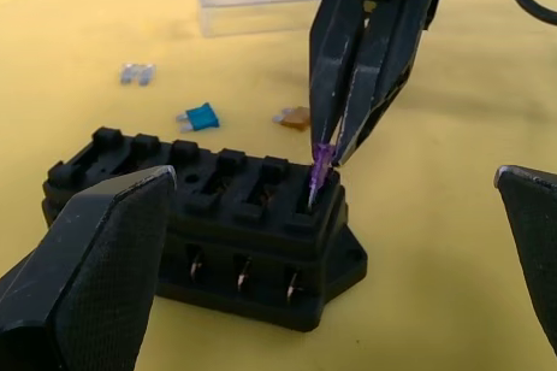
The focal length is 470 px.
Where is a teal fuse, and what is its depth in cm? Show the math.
Pixel: (200, 118)
Edge pixels: (180, 126), (214, 114)
Span in pixels = √((214 - 180)² + (126 - 114)²) = 36 px
Physical span ≈ 1.8 cm
Distance from the camera = focal length × physical span / span in pixels = 470 × 1.8 / 36 = 23.5 cm
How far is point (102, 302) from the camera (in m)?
0.066
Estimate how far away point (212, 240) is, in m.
0.138
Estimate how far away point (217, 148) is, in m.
0.219
